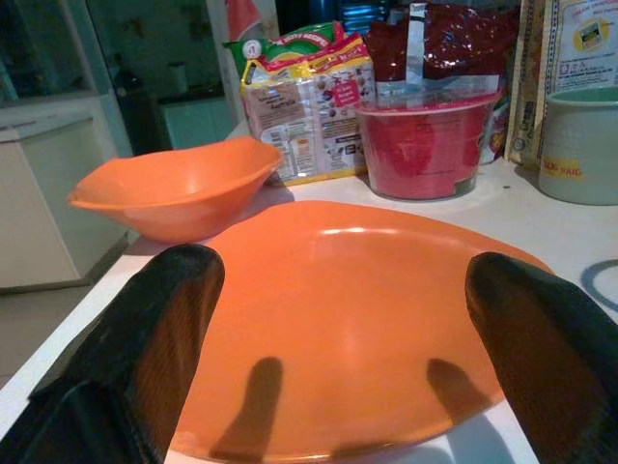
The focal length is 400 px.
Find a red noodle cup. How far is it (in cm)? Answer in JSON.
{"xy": [421, 139], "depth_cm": 34.0}
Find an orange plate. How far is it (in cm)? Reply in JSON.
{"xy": [342, 350], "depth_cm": 20.1}
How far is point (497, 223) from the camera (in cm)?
31.4
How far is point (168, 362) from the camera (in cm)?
7.1
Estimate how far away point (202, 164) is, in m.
0.438
